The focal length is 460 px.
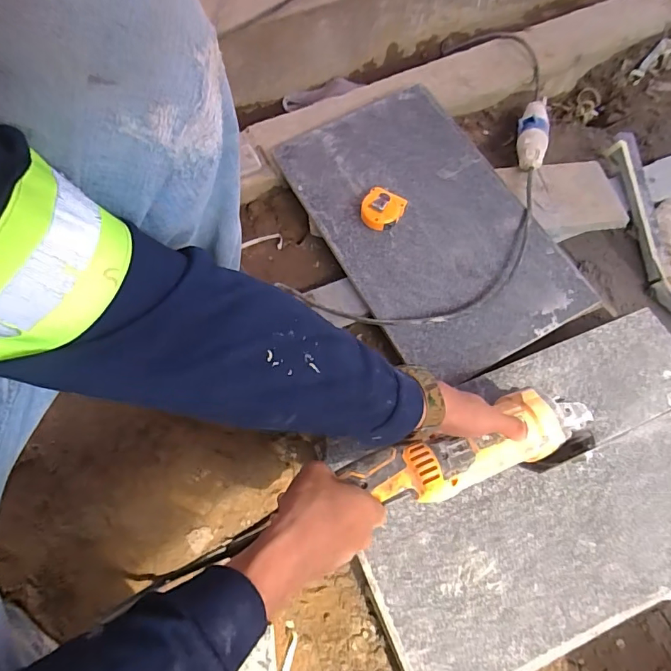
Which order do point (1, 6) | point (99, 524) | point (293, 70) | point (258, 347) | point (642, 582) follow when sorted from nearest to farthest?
point (1, 6) → point (258, 347) → point (642, 582) → point (99, 524) → point (293, 70)

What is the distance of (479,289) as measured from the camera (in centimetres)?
65.4

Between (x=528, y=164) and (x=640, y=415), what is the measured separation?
41.7 cm

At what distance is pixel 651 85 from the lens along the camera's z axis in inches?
35.98

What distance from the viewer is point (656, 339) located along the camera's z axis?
0.609m

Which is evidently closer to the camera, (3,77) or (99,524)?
(3,77)

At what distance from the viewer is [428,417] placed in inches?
16.36

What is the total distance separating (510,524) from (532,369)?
19.5cm

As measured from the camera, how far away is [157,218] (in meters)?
0.278

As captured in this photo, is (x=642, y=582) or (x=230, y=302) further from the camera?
(x=642, y=582)

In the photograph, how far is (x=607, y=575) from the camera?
0.493 m

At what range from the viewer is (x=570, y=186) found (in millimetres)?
758

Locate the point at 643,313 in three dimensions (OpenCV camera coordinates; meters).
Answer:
(0.419, -0.030, 0.624)

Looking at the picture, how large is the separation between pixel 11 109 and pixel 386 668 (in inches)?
22.59

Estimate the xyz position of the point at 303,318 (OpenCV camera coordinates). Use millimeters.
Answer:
(-21, -11, 299)

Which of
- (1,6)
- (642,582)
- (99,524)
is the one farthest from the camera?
(99,524)

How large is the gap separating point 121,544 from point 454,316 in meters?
0.515

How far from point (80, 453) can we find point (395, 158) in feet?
2.052

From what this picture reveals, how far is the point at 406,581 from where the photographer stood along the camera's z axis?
1.622 feet

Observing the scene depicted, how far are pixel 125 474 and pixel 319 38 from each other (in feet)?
3.159

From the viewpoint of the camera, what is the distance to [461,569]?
0.498 meters

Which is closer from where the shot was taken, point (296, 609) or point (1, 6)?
point (1, 6)

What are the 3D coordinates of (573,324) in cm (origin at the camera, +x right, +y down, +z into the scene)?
(35.2, -1.6, 67.7)
